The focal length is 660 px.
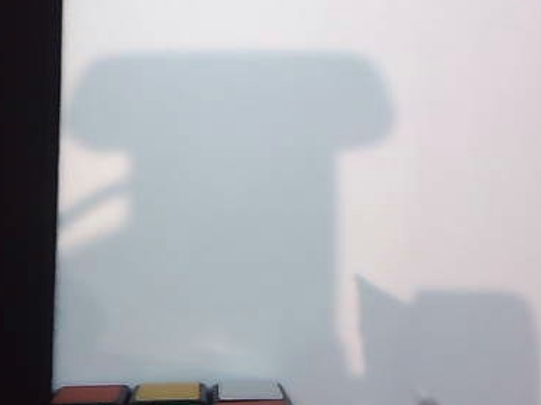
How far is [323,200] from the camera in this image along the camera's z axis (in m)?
0.179

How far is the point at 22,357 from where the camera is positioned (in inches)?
6.49

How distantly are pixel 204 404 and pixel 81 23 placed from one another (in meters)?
0.102

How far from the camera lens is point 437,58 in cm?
18.4

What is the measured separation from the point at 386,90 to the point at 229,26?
0.047m

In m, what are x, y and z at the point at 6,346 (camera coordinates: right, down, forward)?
(-0.066, 0.036, 0.164)

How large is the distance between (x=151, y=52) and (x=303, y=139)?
4.8cm

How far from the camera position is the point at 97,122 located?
17.2 cm

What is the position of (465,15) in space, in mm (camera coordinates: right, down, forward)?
(54, -52, 185)

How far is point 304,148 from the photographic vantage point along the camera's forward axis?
0.179 metres

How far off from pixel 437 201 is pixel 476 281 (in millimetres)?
23

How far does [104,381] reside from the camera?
171 millimetres

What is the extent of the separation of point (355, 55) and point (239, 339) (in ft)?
0.271

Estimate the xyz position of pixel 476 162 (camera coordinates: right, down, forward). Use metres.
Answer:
(0.056, -0.011, 0.184)

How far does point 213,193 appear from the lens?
6.91 inches

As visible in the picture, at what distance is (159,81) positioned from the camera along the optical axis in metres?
0.175

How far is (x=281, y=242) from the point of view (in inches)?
6.98

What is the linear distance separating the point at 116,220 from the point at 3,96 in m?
0.044
